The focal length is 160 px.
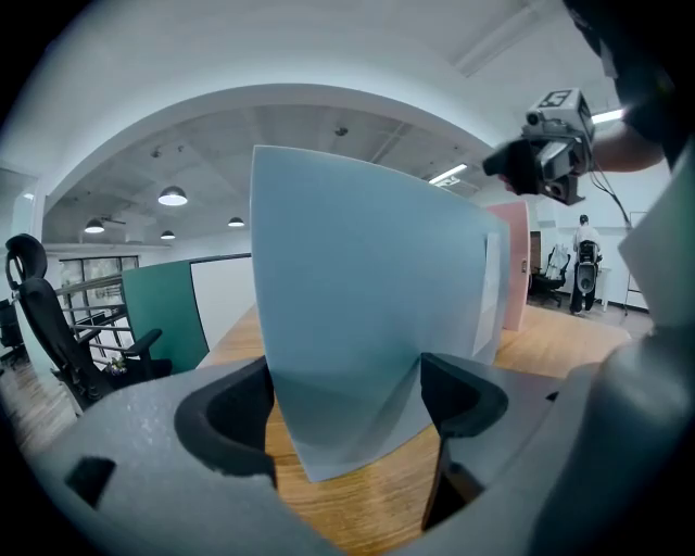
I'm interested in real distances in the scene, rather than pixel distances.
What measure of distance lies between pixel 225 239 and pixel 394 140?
5.939 metres

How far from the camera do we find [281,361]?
0.059 m

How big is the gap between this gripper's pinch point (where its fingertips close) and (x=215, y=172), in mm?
5231

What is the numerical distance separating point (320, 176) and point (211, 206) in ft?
22.552

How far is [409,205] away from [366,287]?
4.6 cm

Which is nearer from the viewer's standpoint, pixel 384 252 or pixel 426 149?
pixel 384 252

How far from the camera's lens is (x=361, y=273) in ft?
0.223

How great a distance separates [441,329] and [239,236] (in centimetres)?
649.3

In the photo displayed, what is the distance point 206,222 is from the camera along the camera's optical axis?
452.4 cm

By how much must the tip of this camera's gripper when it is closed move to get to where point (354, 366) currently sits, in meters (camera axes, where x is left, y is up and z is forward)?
(0.004, 0.011, -0.039)

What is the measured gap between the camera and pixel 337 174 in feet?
0.200

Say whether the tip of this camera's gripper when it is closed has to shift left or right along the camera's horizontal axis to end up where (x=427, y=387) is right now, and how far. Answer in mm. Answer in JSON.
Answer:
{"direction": "right", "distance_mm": 33}

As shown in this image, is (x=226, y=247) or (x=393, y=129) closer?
(x=393, y=129)

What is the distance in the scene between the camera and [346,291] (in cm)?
6.6

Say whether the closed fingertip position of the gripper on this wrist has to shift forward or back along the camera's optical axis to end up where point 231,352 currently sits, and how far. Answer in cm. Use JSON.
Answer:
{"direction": "forward", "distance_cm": 18.1}

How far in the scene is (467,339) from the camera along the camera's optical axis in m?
0.102

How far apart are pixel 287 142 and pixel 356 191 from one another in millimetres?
4183

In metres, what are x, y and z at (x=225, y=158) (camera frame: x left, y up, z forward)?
(2.778, 2.716, 2.749)

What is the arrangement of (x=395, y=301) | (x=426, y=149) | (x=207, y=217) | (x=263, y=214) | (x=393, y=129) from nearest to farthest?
(x=263, y=214) < (x=395, y=301) < (x=393, y=129) < (x=426, y=149) < (x=207, y=217)

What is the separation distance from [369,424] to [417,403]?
37 millimetres

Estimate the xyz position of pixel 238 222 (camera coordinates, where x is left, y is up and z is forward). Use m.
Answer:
(3.581, 1.797, 4.711)

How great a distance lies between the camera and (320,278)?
6.2cm

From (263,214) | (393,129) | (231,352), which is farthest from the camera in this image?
(393,129)

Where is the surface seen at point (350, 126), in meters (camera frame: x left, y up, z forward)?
(-0.070, 2.911, 2.523)

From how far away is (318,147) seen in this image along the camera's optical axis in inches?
123.86

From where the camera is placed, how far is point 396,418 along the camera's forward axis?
0.085 m

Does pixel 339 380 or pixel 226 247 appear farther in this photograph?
pixel 226 247
